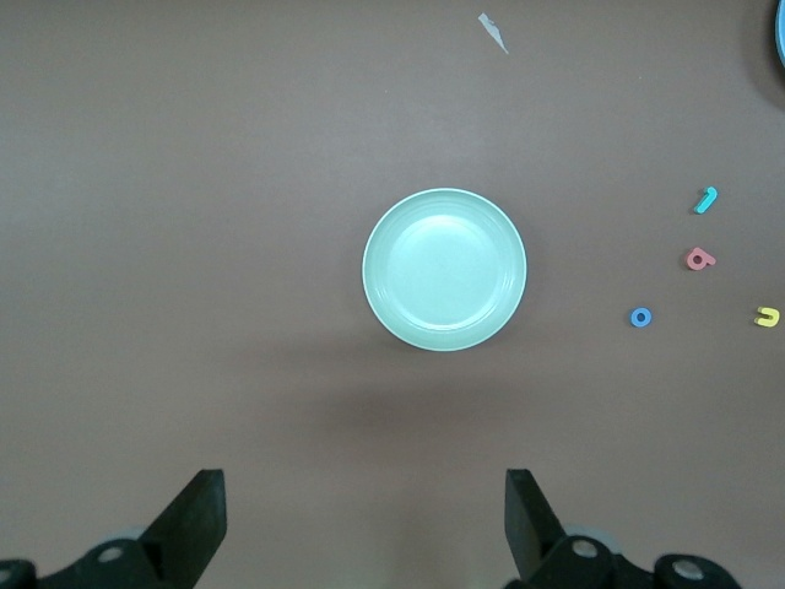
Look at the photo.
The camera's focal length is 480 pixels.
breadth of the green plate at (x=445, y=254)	19.5 cm
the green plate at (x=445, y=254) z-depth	59.1 cm
